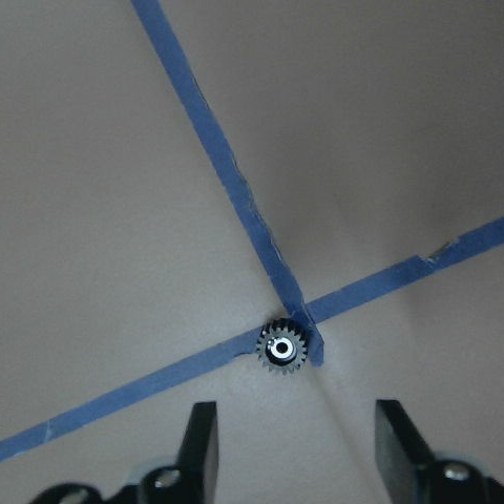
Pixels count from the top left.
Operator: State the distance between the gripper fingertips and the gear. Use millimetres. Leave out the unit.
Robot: 53
